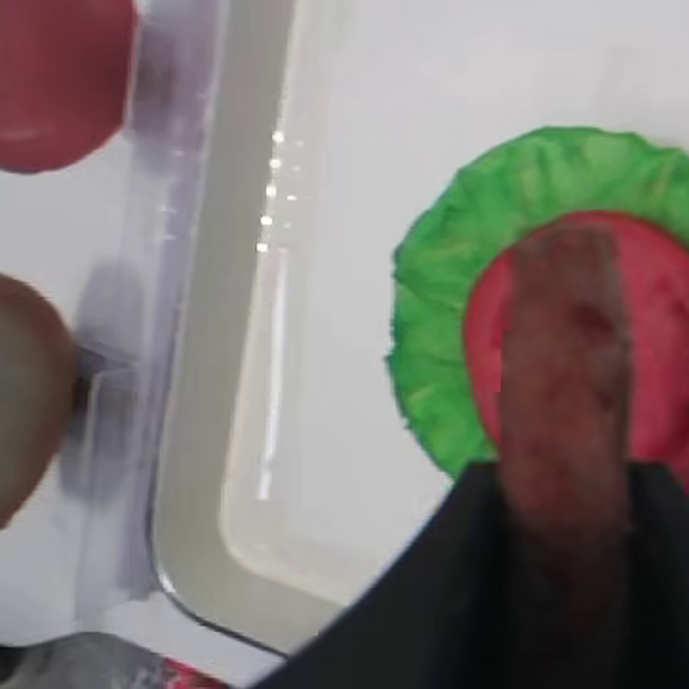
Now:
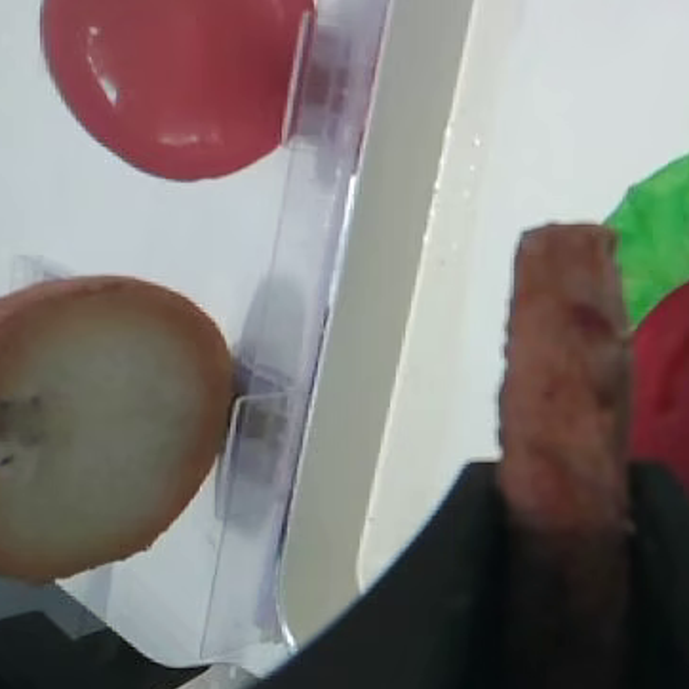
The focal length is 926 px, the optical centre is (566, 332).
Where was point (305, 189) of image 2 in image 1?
[137, 177]
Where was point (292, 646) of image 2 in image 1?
[167, 593]
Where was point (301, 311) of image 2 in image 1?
[139, 291]
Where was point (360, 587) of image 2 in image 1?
[228, 540]
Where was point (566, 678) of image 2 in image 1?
moved
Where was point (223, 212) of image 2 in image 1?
[44, 203]
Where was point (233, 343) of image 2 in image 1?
[70, 325]
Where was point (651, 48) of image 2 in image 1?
[461, 54]
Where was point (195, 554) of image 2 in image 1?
[37, 534]
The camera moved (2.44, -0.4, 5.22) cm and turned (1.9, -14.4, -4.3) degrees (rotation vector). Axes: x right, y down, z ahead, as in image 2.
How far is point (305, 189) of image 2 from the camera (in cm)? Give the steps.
Same point in image 1: (137, 177)
Lens distortion: small
Without the rotation = (137, 177) rotated by (-1.9, 14.4, 4.3) degrees = (407, 198)
Disparity in x = 407 - 305 = 102 px
Pixels from centre = 407 - 566 = -159 px
Depth = (focal length · move right - pixels from centre · move ahead) / disparity = (926 · 2.44 - (-159) · 5.22) / 102 = (2259.44 - (-829.98)) / 102 = 3089.42 / 102 = 30.3 cm
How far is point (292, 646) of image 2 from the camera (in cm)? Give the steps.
Same point in image 1: (167, 593)
Lens distortion: small
Without the rotation = (167, 593) rotated by (-1.9, 14.4, 4.3) degrees = (401, 586)
Disparity in x = 401 - 292 = 109 px
Pixels from centre = 401 - 566 = -165 px
Depth = (focal length · move right - pixels from centre · move ahead) / disparity = (926 · 2.44 - (-165) · 5.22) / 109 = (2259.44 - (-861.3)) / 109 = 3120.74 / 109 = 28.6 cm
